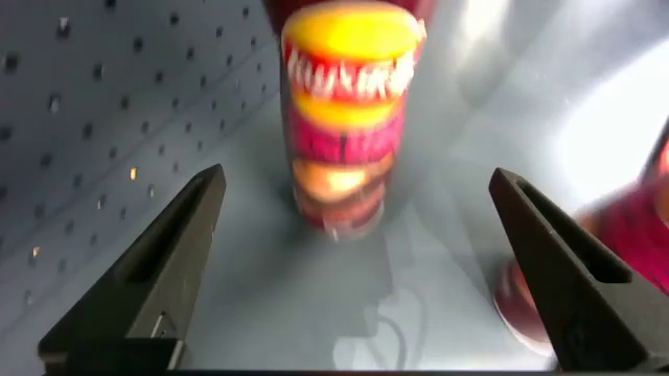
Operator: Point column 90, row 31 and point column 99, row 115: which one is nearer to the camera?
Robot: point column 90, row 31
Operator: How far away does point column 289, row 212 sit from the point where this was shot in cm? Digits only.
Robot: 27.3
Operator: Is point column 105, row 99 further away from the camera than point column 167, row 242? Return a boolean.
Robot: True
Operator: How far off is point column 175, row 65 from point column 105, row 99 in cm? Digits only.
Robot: 4.8
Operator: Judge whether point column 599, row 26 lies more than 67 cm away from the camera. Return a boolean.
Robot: False
